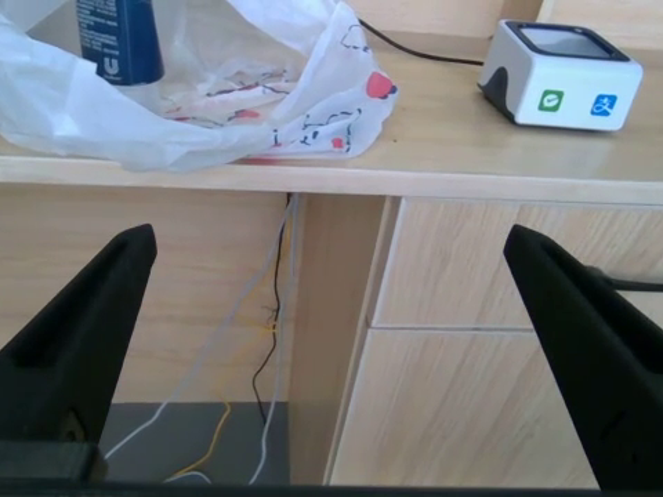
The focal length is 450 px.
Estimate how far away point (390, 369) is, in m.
0.44
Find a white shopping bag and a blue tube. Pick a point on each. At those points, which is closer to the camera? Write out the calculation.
White shopping bag: at (205, 112), depth: about 35.9 cm
Blue tube: at (119, 33), depth: about 30.6 cm
Compare the depths: 30.6 < 35.9
Answer: blue tube
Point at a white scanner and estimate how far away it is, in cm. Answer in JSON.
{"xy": [557, 76], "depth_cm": 36.9}
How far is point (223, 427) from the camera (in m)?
1.15
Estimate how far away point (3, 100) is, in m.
0.20
